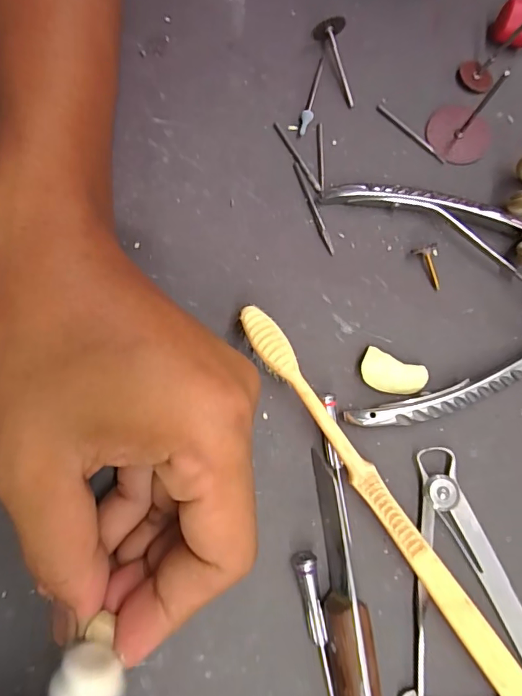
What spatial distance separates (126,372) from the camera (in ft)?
0.42

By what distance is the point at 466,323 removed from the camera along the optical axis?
0.20 meters

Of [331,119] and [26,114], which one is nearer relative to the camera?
[26,114]

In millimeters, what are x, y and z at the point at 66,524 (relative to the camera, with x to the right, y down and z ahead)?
(-59, 52, 142)

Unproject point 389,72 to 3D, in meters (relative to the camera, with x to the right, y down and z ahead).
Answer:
(0.069, -0.149, 0.227)

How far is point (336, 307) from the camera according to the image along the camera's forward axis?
20.0 cm

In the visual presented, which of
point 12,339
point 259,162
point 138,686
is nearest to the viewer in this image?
point 12,339

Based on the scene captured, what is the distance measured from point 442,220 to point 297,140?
0.265 feet

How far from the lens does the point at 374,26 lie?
227mm

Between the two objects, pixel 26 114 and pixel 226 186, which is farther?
pixel 226 186

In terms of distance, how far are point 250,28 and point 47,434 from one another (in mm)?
222

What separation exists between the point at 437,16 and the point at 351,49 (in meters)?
0.06

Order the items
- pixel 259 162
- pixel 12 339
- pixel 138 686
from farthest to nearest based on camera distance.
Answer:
pixel 259 162, pixel 138 686, pixel 12 339

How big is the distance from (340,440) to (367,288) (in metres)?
0.07

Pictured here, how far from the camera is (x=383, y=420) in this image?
19.2cm

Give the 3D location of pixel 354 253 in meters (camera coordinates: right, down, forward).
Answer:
(0.043, -0.045, 0.207)

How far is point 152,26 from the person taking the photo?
21.9cm

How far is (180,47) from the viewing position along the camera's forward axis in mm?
221

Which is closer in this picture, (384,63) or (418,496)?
(418,496)

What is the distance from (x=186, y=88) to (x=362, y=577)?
0.24m

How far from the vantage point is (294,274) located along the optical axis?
20.1 cm

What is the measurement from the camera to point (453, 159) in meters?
0.22

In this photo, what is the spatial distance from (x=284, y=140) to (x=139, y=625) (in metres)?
0.20
